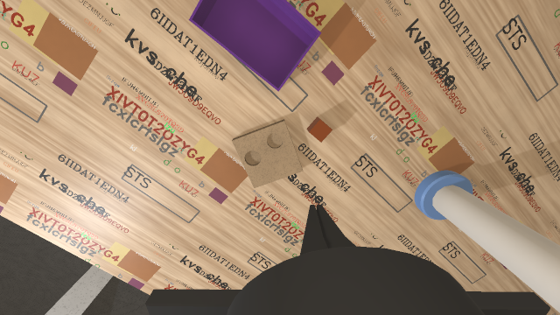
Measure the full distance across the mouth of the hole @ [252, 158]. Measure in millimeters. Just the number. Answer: 26
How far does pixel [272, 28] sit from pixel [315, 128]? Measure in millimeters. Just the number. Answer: 147
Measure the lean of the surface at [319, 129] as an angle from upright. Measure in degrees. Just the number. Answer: 89
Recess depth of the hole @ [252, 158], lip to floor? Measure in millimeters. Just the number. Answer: 6
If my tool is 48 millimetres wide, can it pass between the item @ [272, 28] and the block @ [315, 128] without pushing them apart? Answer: Yep.
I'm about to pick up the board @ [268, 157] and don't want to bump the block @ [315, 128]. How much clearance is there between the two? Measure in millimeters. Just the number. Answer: 28
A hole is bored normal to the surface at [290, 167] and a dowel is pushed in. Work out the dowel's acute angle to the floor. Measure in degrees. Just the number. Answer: 90
